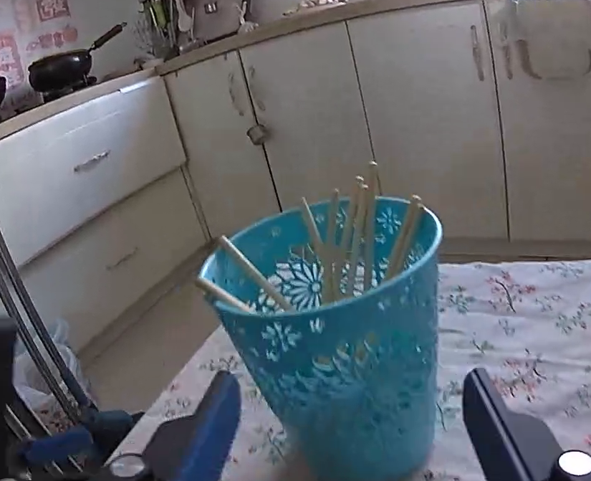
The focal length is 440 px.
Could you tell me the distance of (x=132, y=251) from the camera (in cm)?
142.0

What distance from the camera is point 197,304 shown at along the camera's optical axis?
1461mm

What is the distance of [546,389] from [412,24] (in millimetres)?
993

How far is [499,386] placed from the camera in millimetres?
300

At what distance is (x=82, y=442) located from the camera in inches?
10.96

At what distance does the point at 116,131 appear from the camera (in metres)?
1.296

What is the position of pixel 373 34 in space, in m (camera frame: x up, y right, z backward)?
(0.551, 0.192, -1.068)

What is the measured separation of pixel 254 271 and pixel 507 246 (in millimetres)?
1090

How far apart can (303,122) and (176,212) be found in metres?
0.596

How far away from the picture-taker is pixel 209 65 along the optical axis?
135.2 cm

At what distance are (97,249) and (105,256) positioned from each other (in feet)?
0.134

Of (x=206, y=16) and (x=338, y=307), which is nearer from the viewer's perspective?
(x=338, y=307)

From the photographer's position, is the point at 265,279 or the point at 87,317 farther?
the point at 87,317

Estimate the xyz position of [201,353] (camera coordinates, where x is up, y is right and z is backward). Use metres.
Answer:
(-0.116, -0.100, -0.444)

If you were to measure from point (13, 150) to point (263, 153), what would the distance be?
30.83 inches

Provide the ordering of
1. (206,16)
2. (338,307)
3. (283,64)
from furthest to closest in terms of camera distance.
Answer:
(206,16)
(283,64)
(338,307)

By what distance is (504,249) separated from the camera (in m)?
1.172

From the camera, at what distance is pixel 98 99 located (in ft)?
4.017

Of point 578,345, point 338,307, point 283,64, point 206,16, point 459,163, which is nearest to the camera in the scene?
point 338,307

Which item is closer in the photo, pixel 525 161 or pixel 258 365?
pixel 258 365

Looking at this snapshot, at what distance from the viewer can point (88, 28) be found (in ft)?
5.709

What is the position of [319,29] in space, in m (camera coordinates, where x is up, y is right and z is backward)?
(0.591, 0.053, -1.133)

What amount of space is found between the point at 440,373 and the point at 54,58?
1615 millimetres
